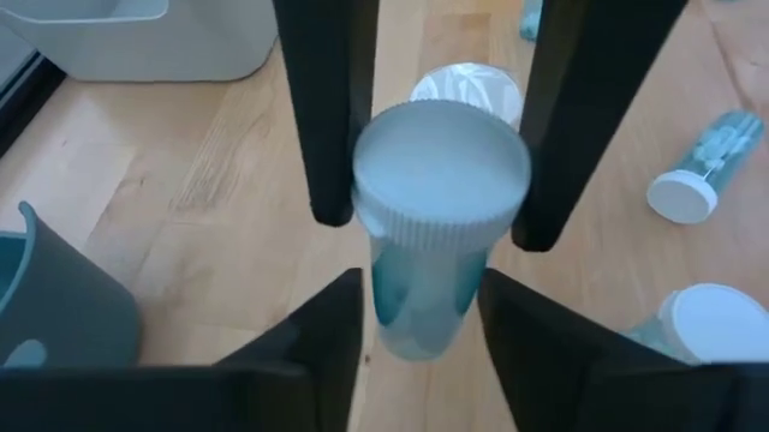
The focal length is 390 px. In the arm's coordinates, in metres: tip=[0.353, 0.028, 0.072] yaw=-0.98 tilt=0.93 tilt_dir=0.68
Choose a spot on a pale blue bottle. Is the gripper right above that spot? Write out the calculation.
Pale blue bottle: at (415, 294)
Where the gripper would land: (424, 287)
Gap right in the image ≈ -0.001 m
Gap up in the image ≈ -0.015 m
Image right, in the arm's axes = (cos(yaw), sin(yaw)) = (cos(-0.98), sin(-0.98)) = (0.557, -0.830)
Image up, in the arm's axes = (-sin(yaw), cos(yaw)) = (0.830, 0.557)
Move = gap right × image right + gap up × image up = -0.001 × (0.557, -0.830) + (-0.015) × (0.830, 0.557) = (-0.013, -0.008) m
Target = tip + move = (0.353, 0.028) + (-0.013, -0.008) = (0.340, 0.020) m
Length of the move = √((-0.013)² + (-0.008)²) = 0.015 m
Lined up (within 0.02 m)? 0.015 < 0.02, so yes
